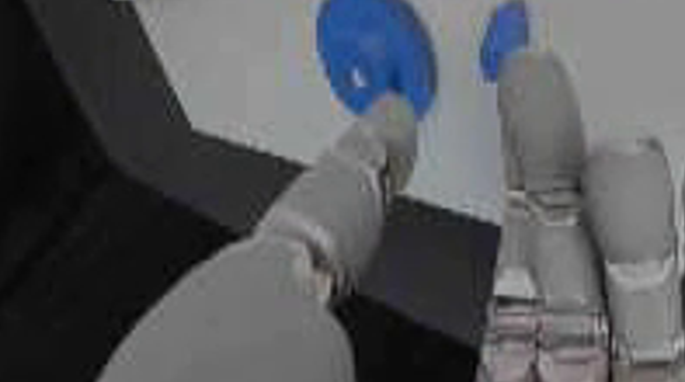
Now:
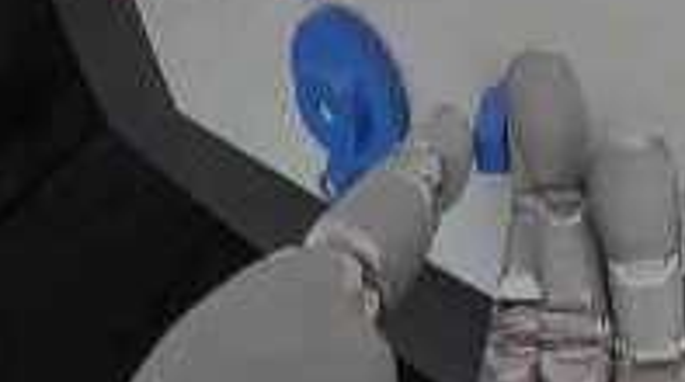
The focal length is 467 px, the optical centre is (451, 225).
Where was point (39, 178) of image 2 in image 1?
[49, 234]
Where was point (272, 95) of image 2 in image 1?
[299, 79]
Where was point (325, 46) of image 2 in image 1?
[351, 18]
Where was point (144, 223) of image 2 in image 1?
[159, 259]
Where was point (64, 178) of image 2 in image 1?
[74, 230]
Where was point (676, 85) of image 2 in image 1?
out of view
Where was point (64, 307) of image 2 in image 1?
[88, 354]
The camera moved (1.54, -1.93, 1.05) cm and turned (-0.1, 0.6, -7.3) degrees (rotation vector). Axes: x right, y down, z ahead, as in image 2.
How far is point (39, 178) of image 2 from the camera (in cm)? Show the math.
Match in image 1: (49, 234)
Lens distortion: too large to triangulate
Depth by eye ≈ 95.8 cm
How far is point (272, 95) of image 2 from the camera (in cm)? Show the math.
Match in image 1: (299, 79)
Lens distortion: too large to triangulate
Depth by eye ≈ 24.4 cm
